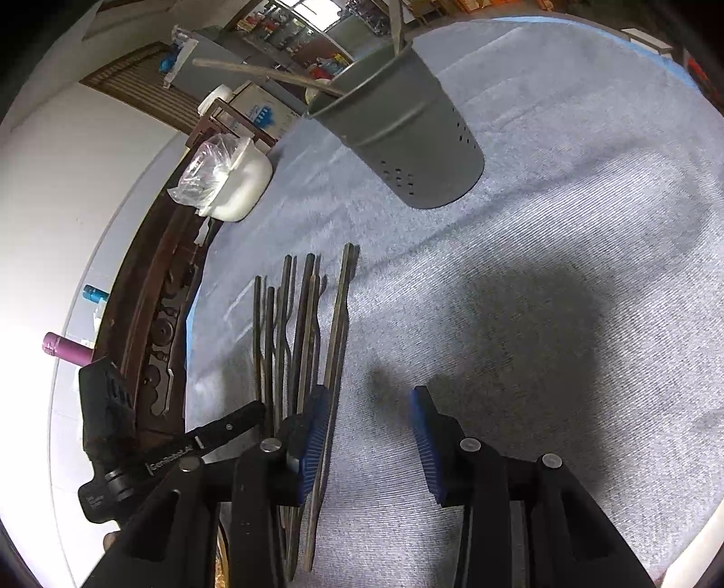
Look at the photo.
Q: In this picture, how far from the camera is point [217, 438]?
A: 13.7 cm
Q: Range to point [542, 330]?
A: 10.7 cm
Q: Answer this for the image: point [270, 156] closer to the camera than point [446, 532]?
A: no
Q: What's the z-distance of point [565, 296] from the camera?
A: 10.4 cm
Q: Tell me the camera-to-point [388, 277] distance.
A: 17.5 cm
